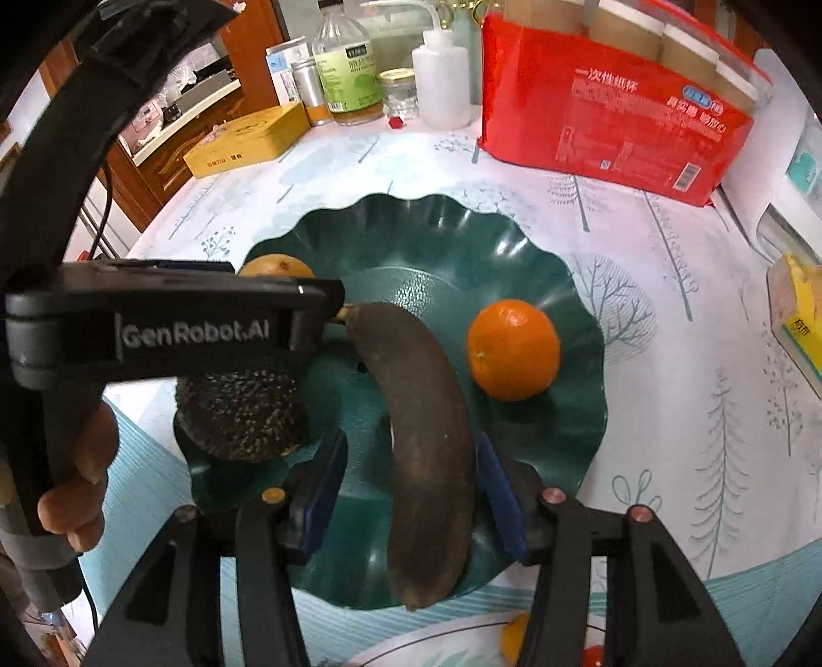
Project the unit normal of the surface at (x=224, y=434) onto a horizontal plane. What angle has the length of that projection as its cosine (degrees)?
49
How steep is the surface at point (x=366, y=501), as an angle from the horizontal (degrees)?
3
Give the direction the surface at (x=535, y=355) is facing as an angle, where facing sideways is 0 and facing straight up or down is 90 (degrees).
61
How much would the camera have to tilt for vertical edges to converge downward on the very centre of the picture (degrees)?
30
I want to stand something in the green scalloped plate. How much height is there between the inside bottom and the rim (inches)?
0.8
